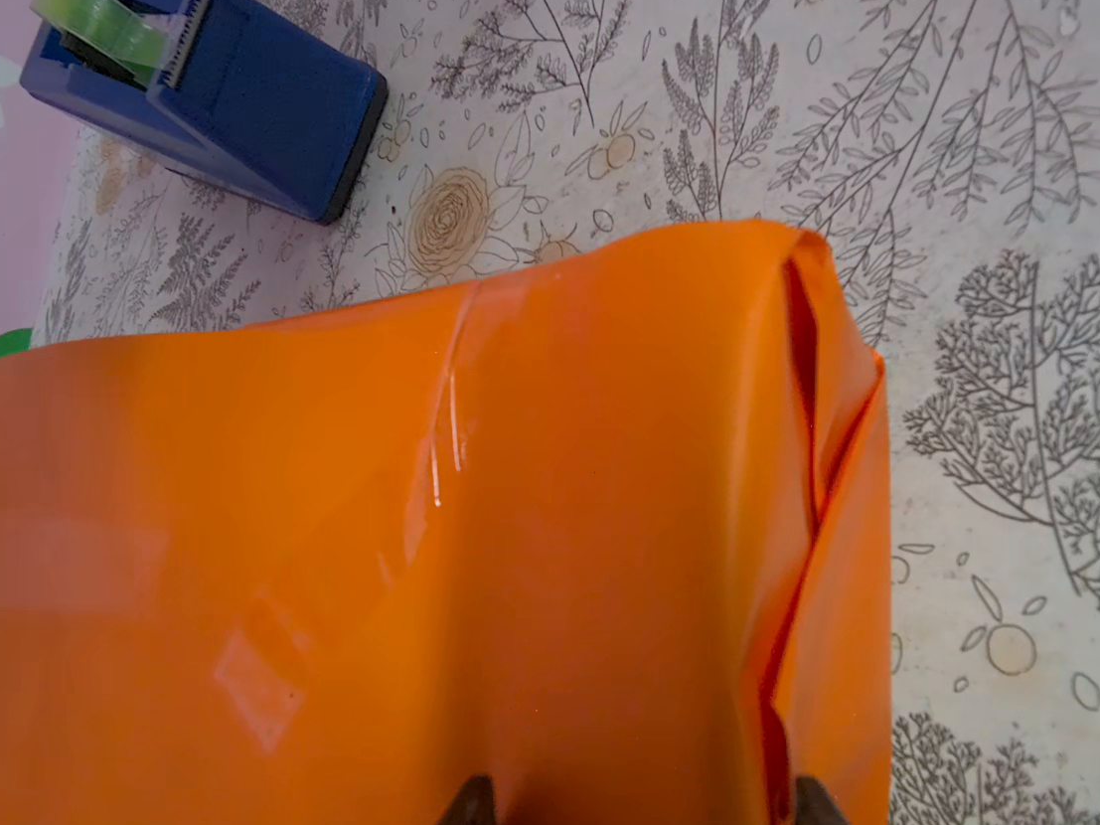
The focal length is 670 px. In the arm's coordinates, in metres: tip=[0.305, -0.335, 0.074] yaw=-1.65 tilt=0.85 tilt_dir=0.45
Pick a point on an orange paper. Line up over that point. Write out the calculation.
Orange paper: at (339, 577)
Spot straight below the gripper: (640, 815)
Gap right in the picture ≈ -0.051 m
Gap up in the picture ≈ 0.031 m
Picture right, in the arm's axes = (cos(yaw), sin(yaw)) = (cos(-1.65), sin(-1.65)) = (-0.079, -0.997)
Picture up, in the arm's axes = (-sin(yaw), cos(yaw)) = (0.997, -0.079)
Move = gap right * picture right + gap up * picture up = -0.051 * (-0.079, -0.997) + 0.031 * (0.997, -0.079) = (0.035, 0.048) m
Goal = tip + move = (0.305, -0.335) + (0.035, 0.048) = (0.340, -0.287) m
Distance to move = sqrt(0.035^2 + 0.048^2) = 0.059 m
Lined up before moving (within 0.02 m)? 0.059 >= 0.02, so no
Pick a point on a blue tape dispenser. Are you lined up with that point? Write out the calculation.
Blue tape dispenser: at (238, 94)
Spot straight below the gripper: (640, 815)
Gap right in the picture ≈ -0.168 m
Gap up in the picture ≈ 0.188 m
Picture right, in the arm's axes = (cos(yaw), sin(yaw)) = (cos(-1.65), sin(-1.65)) = (-0.079, -0.997)
Picture up, in the arm's axes = (-sin(yaw), cos(yaw)) = (0.997, -0.079)
Move = gap right * picture right + gap up * picture up = -0.168 * (-0.079, -0.997) + 0.188 * (0.997, -0.079) = (0.201, 0.153) m
Goal = tip + move = (0.305, -0.335) + (0.201, 0.153) = (0.506, -0.182) m
Distance to move = sqrt(0.201^2 + 0.153^2) = 0.253 m
Lined up (within 0.02 m)? 0.253 >= 0.02, so no
